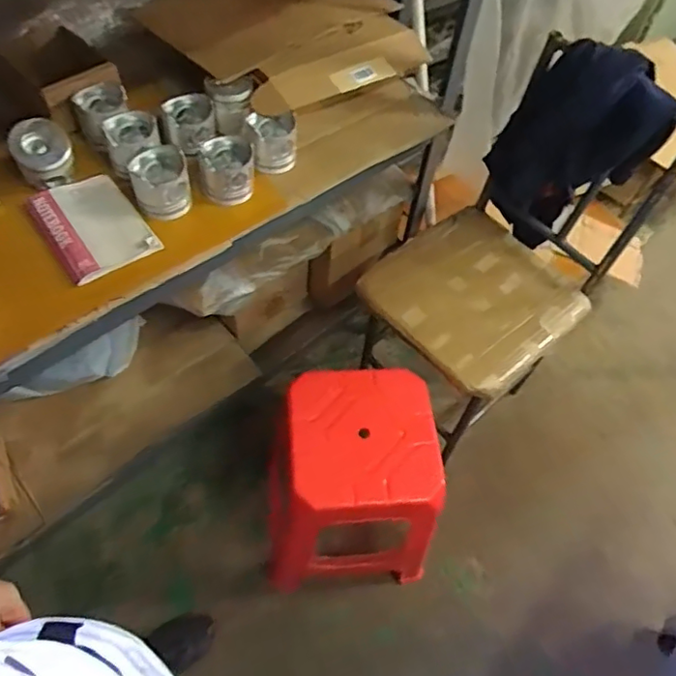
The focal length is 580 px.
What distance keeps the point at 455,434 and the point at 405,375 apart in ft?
1.057

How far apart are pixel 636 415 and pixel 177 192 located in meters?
1.353

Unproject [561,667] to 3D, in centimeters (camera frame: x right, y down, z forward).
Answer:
(48.6, 71.7, 127.1)

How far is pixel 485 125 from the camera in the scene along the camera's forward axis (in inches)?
66.03

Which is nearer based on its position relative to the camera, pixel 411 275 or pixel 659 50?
pixel 411 275

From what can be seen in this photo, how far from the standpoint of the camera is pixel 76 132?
1056 mm

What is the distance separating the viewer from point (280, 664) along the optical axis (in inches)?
51.07

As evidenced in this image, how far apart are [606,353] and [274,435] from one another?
0.993 metres

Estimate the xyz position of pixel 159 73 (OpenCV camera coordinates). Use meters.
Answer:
(-0.392, -0.581, 1.277)

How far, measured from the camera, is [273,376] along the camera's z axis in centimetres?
146.2

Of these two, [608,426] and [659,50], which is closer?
[608,426]

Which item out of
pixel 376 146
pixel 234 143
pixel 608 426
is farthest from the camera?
pixel 608 426

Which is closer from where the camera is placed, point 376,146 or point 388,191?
point 376,146

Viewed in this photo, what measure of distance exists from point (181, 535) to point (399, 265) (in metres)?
0.801

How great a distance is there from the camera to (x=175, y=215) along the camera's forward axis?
988 millimetres

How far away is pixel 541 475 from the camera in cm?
147.7

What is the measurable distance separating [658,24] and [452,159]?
3.775ft

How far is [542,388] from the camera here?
62.32 inches

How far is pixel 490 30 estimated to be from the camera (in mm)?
1453

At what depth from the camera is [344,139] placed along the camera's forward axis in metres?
1.153

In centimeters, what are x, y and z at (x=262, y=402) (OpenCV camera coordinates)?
(-18.6, 16.0, 144.0)

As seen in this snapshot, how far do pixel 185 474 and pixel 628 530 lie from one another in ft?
3.497

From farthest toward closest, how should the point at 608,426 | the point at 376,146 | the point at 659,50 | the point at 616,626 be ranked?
1. the point at 659,50
2. the point at 608,426
3. the point at 616,626
4. the point at 376,146
